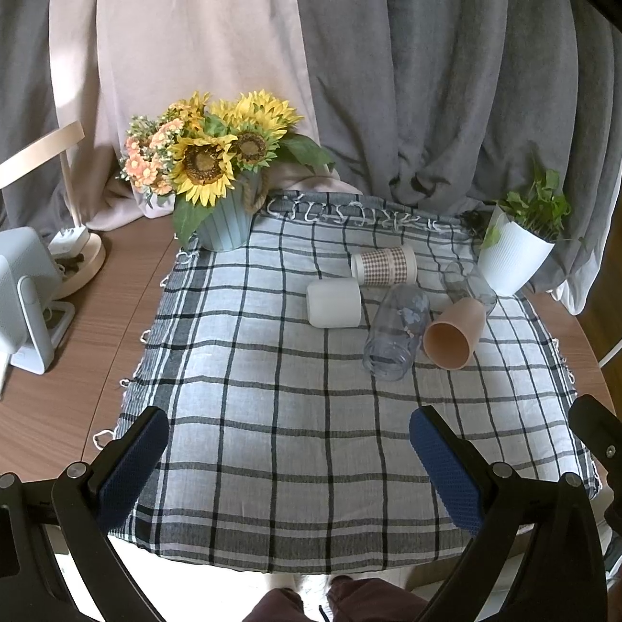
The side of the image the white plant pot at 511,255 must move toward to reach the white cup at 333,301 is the left.
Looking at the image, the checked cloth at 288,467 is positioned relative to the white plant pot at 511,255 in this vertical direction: down.
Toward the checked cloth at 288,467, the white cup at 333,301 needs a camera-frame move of 0.06 m to the left, 0.18 m down and 0.08 m back.
